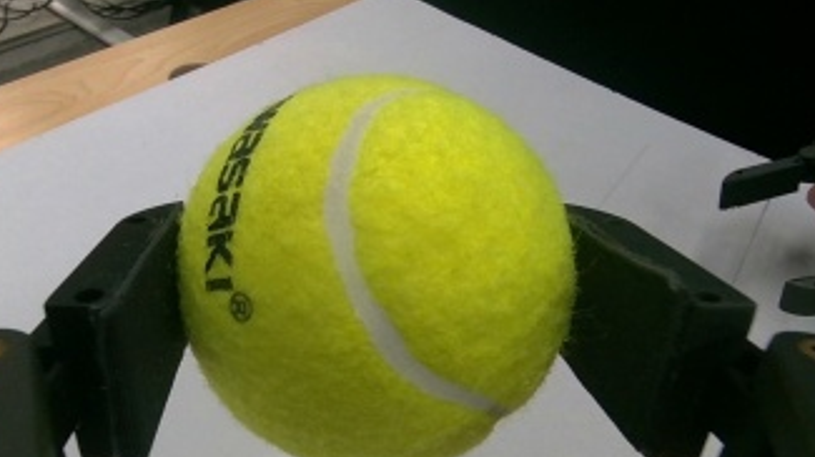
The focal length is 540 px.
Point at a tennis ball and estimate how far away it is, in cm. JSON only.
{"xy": [374, 247], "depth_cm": 7.4}
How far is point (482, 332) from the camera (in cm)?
7.6
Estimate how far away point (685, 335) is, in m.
0.075
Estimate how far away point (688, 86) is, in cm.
57.6
